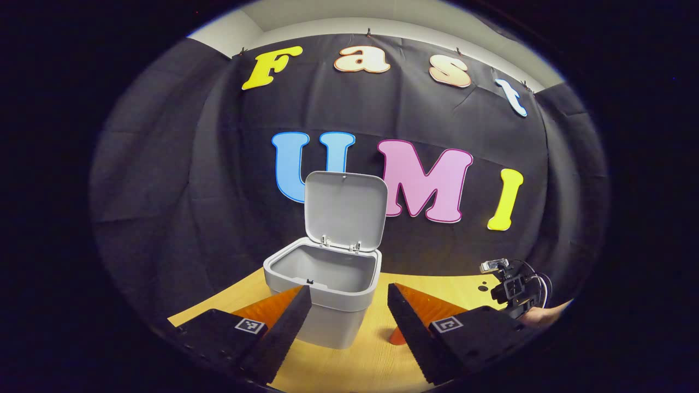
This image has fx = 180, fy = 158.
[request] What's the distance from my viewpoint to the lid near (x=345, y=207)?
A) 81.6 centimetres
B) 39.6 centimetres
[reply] B)
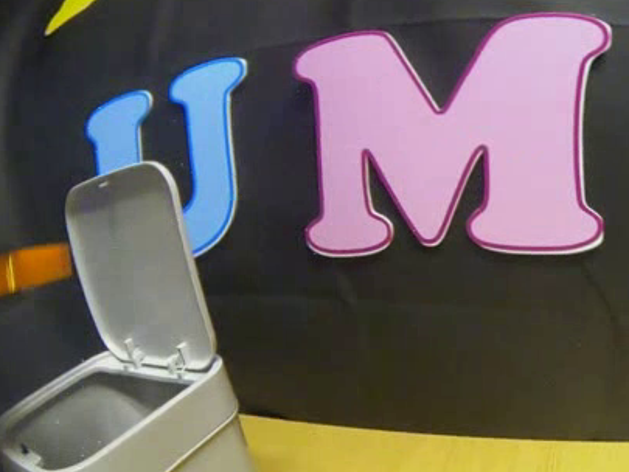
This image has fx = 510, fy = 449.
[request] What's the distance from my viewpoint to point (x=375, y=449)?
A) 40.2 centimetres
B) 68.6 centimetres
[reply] B)
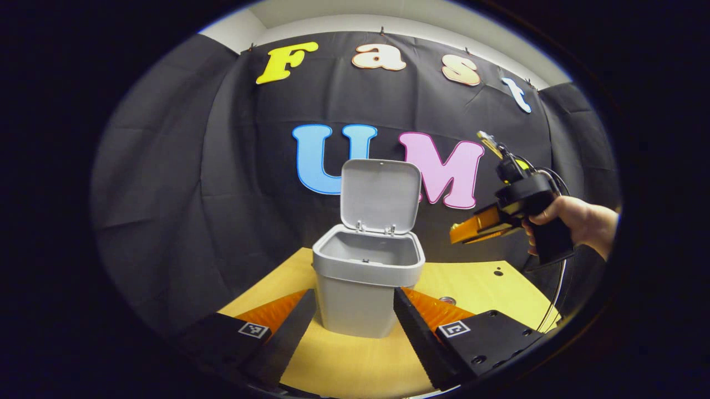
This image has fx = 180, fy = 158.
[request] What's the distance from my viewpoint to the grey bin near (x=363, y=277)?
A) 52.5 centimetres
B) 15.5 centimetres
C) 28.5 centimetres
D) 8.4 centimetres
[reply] C)
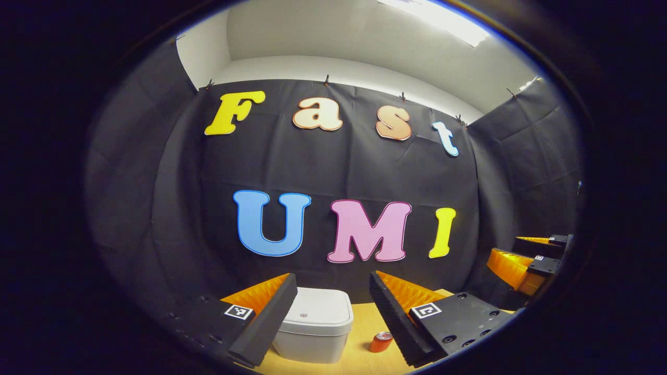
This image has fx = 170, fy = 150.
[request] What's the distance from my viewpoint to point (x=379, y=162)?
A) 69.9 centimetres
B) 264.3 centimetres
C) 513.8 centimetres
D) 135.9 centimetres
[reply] A)
